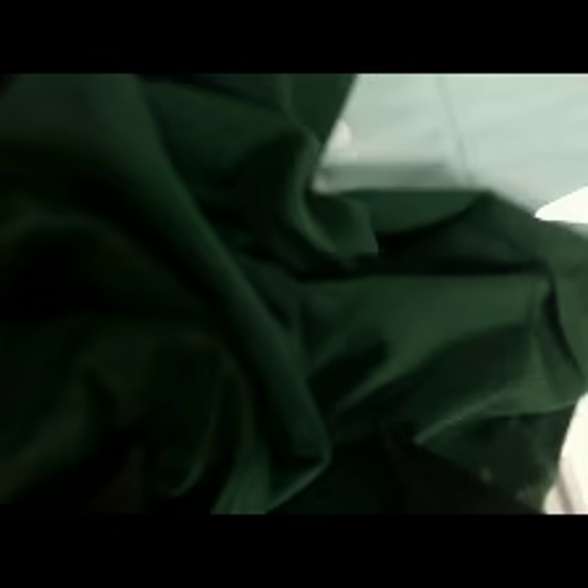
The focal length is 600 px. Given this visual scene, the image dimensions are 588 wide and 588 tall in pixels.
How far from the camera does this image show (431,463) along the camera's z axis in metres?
0.16

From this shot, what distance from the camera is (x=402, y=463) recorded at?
0.17 meters

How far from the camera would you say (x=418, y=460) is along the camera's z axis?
6.50 inches
